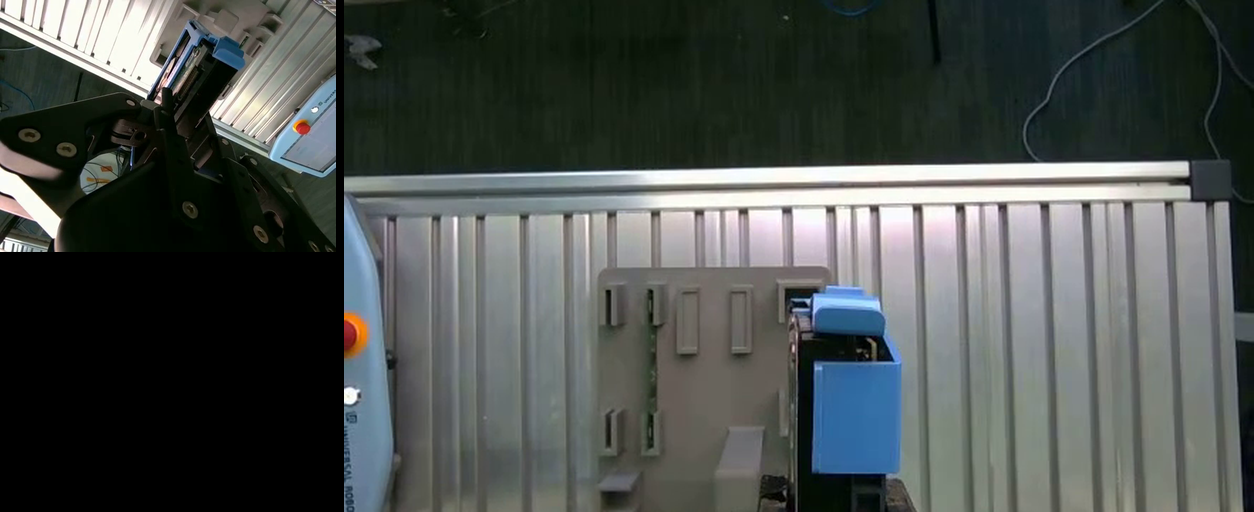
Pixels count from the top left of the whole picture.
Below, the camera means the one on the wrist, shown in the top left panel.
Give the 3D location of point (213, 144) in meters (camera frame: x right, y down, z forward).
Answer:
(0.027, 0.012, 0.123)

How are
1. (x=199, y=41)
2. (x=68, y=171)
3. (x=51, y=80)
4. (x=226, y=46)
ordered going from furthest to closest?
(x=51, y=80)
(x=199, y=41)
(x=226, y=46)
(x=68, y=171)

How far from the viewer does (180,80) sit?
0.489 feet

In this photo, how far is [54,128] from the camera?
76 mm

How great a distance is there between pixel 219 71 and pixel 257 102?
459 millimetres

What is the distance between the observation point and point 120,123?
105 mm

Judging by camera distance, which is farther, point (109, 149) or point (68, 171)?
point (109, 149)

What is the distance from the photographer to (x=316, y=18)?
1.411 ft

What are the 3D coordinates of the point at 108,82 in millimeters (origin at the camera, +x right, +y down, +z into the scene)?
(-393, -282, 1383)

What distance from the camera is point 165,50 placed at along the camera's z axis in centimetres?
46.4

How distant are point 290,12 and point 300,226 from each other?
1.564 ft

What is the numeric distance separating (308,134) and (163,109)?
21.88 inches

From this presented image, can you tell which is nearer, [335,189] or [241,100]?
[241,100]

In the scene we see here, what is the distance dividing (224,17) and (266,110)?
1.043 feet

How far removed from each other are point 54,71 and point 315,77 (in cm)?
142.2

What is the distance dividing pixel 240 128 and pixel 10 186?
1.856 ft

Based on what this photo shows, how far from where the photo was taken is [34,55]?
1.313 metres

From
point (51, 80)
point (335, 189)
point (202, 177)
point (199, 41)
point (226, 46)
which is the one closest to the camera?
point (202, 177)

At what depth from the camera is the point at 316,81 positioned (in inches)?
19.67

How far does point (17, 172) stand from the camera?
67 millimetres

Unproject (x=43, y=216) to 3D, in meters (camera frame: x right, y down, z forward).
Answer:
(-0.041, 0.030, 0.067)

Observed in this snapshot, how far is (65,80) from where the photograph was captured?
4.569 feet

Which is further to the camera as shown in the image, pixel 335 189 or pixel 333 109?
pixel 335 189
